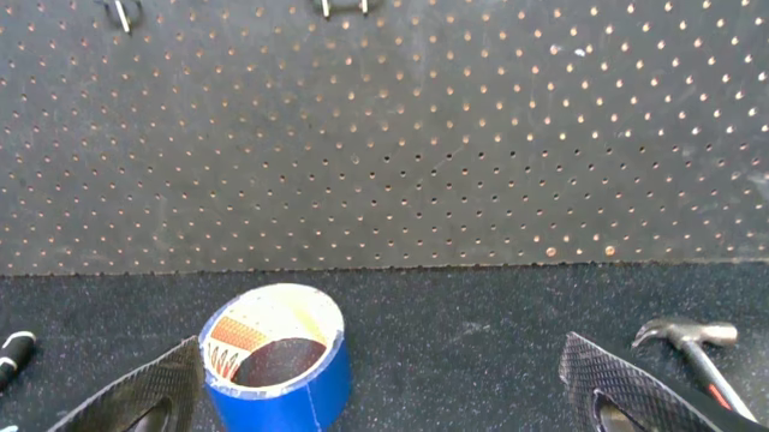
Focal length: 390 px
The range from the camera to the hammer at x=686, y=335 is 26.4 cm.
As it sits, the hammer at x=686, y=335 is 1.5 cm tall.
